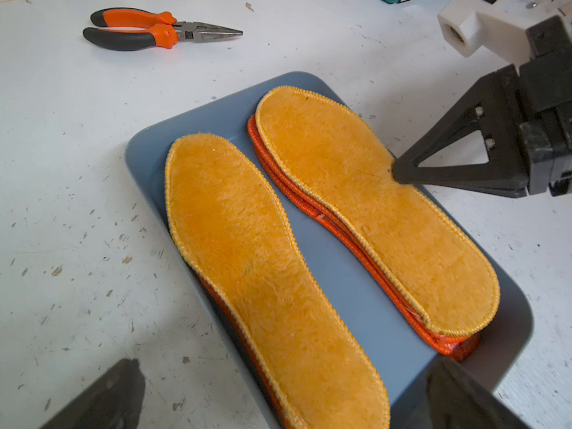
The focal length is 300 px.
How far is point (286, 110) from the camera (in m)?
0.27
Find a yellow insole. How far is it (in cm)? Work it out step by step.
Position in the image: (230, 229)
Opposite edges: (236, 324), (314, 279)
Size in pixels = √((314 - 236)² + (324 - 279)²) = 90 px
Actual size ≈ 5.8 cm
Distance = focal length · actual size / size in pixels = 300 · 5.8 / 90 = 19.3 cm
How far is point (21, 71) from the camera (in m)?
0.29
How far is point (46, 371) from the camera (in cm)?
18.1
